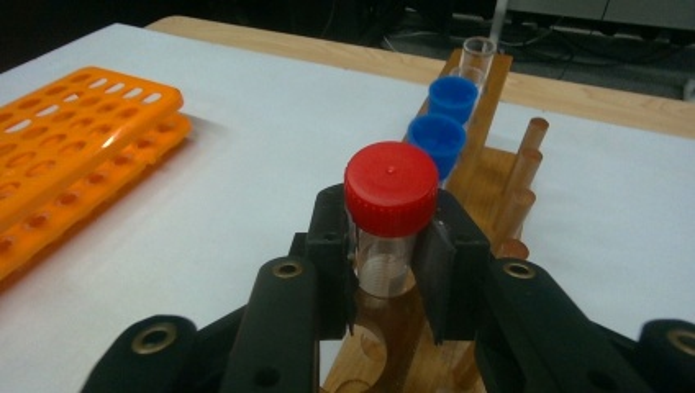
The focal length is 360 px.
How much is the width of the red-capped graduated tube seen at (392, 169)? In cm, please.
1.7 centimeters
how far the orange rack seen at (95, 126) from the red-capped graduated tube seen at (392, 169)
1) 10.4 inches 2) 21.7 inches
1) 10.4 inches
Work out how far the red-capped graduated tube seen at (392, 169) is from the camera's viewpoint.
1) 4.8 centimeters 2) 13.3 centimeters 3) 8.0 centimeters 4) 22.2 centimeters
3) 8.0 centimeters
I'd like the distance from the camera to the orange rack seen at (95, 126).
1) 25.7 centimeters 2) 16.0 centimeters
1) 25.7 centimeters
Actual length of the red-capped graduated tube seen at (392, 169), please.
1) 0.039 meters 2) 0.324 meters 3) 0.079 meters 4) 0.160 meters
1) 0.039 meters
